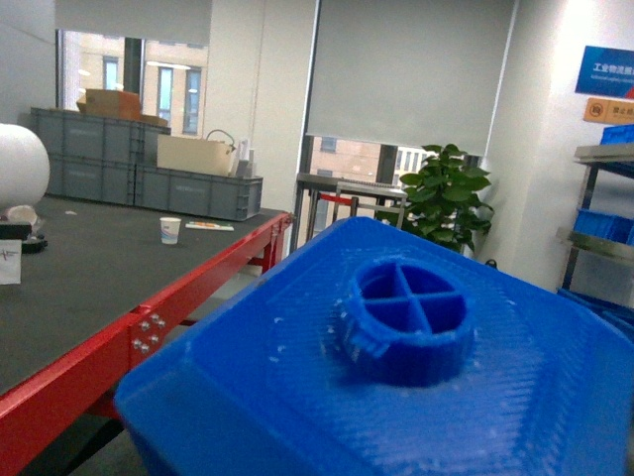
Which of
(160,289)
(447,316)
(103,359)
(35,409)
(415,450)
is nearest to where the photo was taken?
(415,450)

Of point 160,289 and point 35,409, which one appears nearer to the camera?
point 35,409

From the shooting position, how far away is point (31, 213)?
52.29 inches

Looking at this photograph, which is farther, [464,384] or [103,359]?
[103,359]

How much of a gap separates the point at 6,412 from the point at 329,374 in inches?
23.43

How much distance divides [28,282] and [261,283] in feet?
3.409

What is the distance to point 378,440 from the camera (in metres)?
0.064

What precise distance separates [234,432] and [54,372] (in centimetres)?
66.2

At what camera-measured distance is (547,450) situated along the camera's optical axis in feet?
0.219

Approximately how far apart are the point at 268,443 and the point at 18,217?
62.85 inches

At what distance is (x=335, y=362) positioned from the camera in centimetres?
7.8

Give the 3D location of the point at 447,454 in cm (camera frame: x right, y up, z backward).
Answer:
(1.9, -3.4, -6.4)

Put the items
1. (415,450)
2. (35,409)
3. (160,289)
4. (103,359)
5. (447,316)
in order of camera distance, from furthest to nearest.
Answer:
1. (160,289)
2. (103,359)
3. (35,409)
4. (447,316)
5. (415,450)

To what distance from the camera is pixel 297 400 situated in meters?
0.069

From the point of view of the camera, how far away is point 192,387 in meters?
0.066

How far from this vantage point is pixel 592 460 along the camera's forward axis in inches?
2.63

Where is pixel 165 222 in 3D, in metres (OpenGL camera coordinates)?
(-0.569, 0.084, -1.413)

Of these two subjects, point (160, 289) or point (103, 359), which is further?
point (160, 289)

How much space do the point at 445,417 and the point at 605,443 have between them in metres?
0.029

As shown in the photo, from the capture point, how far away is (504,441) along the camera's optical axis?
67mm

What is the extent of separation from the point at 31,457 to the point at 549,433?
0.681 meters

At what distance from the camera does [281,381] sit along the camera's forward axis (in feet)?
0.236

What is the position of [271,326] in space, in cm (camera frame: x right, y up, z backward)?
(-1.2, -1.7, -8.4)
